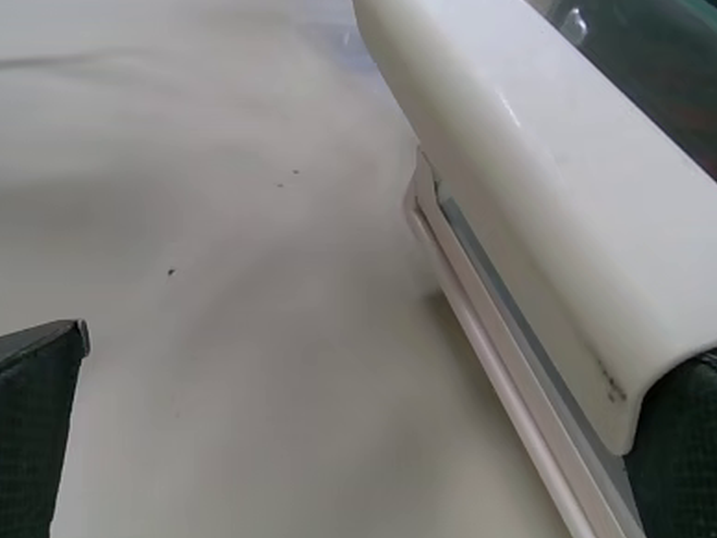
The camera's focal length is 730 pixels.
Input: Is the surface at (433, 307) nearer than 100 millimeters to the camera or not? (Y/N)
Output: N
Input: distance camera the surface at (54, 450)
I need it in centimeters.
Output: Around 8.5 centimeters.
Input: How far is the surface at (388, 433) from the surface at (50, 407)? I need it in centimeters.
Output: approx 16.9 centimeters
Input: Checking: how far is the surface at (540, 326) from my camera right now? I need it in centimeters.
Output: The depth is 9.9 centimeters.
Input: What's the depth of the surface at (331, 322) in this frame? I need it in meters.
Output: The camera is 0.274 meters from the surface at (331, 322).
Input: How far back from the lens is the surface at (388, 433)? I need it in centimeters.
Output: I'd say 24.2 centimeters.
